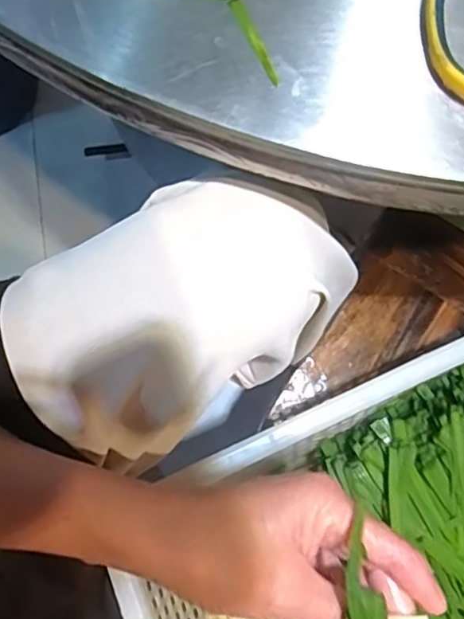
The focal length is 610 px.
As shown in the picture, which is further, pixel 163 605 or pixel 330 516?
pixel 163 605

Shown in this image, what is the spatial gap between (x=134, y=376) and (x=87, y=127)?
0.719m

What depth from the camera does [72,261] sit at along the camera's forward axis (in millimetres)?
318

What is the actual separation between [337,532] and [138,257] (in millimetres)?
157

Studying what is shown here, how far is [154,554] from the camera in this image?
28.3cm

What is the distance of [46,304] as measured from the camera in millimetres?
313

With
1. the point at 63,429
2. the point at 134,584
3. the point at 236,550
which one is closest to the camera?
the point at 236,550

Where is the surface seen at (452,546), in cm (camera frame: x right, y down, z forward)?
(14.6, 15.4, 43.0)

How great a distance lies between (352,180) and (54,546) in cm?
21.0

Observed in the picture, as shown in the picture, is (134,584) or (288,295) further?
(134,584)

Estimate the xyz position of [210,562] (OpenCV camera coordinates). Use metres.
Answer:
(-0.010, 0.108, 0.282)

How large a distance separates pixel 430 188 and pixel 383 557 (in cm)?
16.7

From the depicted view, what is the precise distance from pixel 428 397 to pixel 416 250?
0.439 feet

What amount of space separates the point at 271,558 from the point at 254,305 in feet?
0.361

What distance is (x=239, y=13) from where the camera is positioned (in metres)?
0.245

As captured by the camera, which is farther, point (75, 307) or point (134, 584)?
point (134, 584)

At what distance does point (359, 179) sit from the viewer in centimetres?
24.8

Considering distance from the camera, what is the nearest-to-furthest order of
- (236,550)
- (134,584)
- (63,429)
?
1. (236,550)
2. (63,429)
3. (134,584)

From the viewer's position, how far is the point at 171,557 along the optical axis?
11.12 inches

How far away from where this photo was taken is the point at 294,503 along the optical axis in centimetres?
29.3

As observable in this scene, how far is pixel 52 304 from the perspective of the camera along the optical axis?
12.26 inches

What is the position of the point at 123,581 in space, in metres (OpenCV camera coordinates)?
(-0.064, 0.156, 0.380)

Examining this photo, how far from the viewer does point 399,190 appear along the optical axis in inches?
9.77
